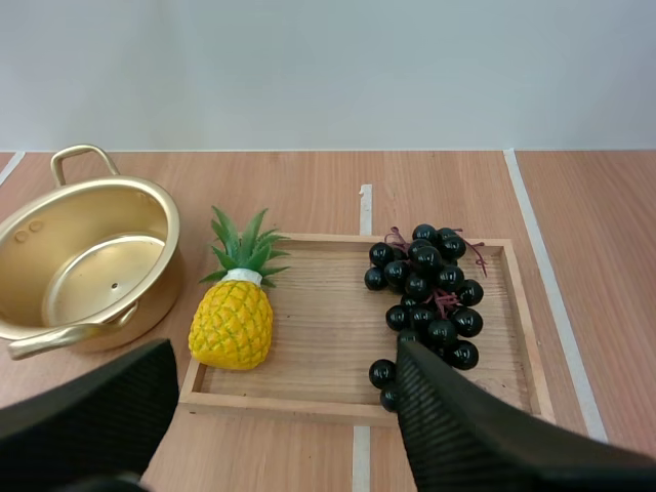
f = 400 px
> How far does the camera sit from pixel <21, 247>? Round it.
approximately 14 inches
> How far does the camera sit from pixel <606, 205>? Round it.
approximately 16 inches
> How far does the camera sit from pixel <199, 96>? Round it.
approximately 17 inches
> How far does the camera sit from pixel <439, 304>? Round it.
approximately 12 inches
